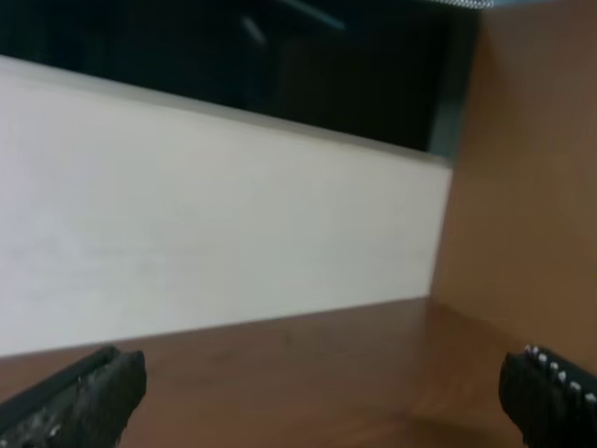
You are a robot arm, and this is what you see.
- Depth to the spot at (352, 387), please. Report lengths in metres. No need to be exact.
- 0.63 meters.
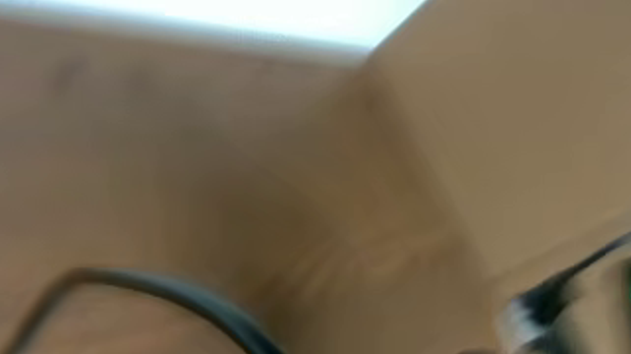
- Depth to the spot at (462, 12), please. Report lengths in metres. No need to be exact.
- 0.92 meters.
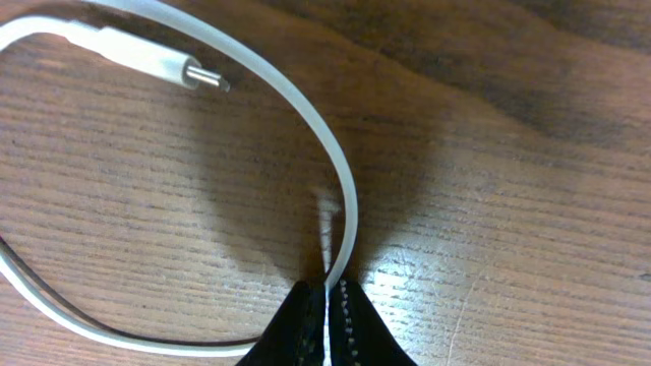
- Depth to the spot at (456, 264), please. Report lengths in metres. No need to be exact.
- 0.09 meters.
